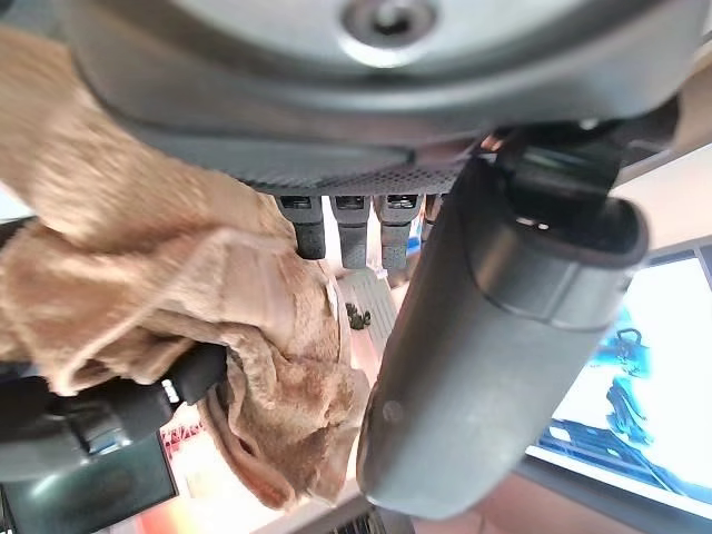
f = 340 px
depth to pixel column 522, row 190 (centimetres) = 5.7
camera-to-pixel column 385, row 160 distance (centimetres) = 6.4
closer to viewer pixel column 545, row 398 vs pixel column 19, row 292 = pixel column 545, row 398
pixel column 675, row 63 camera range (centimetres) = 4.4
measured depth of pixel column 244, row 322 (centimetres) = 15.4
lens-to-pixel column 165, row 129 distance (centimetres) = 5.4
